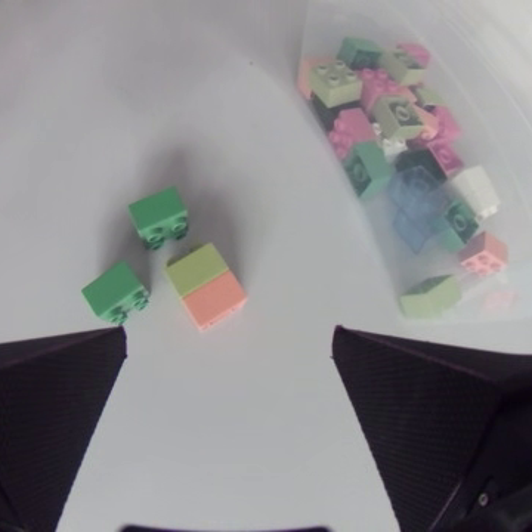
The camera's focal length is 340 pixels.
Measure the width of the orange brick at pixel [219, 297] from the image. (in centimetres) 2.1 cm
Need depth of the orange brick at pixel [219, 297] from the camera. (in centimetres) 17.9 cm
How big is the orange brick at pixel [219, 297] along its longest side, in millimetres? 31 mm
